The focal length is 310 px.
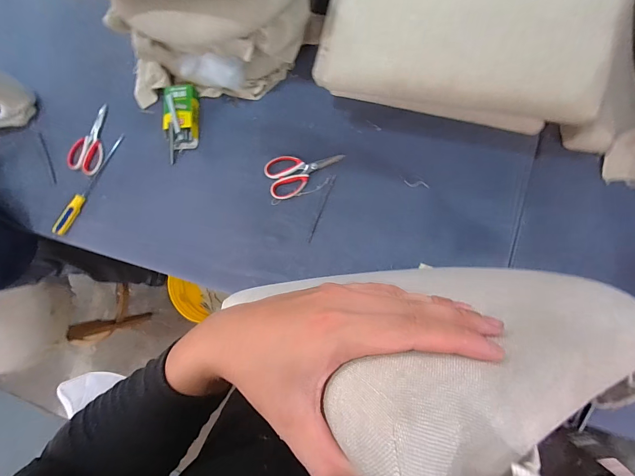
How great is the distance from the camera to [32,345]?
1143 millimetres

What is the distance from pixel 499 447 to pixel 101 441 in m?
0.282

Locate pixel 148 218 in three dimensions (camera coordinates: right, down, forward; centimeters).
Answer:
(-44.6, -5.0, 81.0)

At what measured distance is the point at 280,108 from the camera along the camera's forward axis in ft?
2.454

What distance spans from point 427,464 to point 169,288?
4.045 feet

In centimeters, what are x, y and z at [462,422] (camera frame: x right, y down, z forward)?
(6.9, 8.8, 14.7)

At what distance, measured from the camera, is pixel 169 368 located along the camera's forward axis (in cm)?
23.2

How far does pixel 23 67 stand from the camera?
0.834 m

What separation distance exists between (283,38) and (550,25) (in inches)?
18.62

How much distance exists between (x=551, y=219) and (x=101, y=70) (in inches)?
46.70

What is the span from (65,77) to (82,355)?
1504mm

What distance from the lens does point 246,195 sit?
755 mm

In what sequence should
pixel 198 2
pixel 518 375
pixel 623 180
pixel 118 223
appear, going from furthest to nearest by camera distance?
pixel 118 223 → pixel 623 180 → pixel 198 2 → pixel 518 375

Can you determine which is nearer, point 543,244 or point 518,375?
point 518,375

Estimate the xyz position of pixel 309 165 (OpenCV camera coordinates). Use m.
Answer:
(-0.019, -0.171, 0.727)

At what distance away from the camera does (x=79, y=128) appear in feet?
2.847

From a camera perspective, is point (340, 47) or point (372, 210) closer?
point (340, 47)

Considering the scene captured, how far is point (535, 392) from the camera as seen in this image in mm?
170

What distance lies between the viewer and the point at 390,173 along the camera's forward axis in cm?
69.8

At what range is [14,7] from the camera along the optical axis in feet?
2.837

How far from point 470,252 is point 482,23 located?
417 mm

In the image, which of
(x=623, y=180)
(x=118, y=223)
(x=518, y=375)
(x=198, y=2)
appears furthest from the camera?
(x=118, y=223)

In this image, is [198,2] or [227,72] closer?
[198,2]
